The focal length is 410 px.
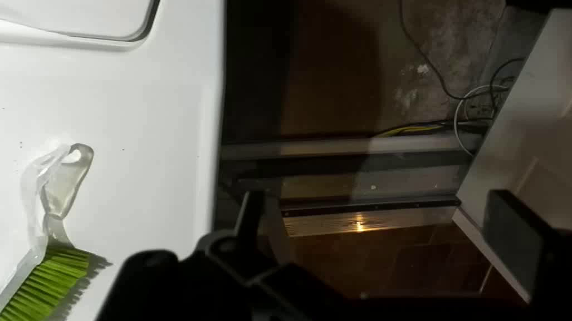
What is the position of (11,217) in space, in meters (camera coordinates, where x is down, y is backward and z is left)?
(0.063, -0.464, 0.302)

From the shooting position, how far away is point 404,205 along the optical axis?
1.83 metres

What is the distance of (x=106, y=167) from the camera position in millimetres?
460

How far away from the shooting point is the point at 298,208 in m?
1.72

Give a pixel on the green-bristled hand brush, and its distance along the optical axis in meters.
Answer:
(45,268), 0.502 meters

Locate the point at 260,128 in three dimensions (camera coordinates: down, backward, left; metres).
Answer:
(-0.116, -1.492, 0.091)

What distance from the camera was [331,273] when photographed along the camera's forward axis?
1963mm

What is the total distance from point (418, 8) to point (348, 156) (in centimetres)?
60.0

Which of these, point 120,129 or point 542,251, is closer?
point 542,251

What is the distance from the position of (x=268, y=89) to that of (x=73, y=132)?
3.362 ft

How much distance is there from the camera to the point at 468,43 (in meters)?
1.47

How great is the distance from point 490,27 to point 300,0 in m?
0.72

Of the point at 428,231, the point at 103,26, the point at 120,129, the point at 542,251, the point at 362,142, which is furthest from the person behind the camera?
the point at 428,231

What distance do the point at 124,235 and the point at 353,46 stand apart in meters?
1.10

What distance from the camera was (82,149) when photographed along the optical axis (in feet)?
1.46

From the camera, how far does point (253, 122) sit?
1476 mm

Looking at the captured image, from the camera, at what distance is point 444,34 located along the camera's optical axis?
143.3 cm

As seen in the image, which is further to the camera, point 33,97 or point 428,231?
point 428,231
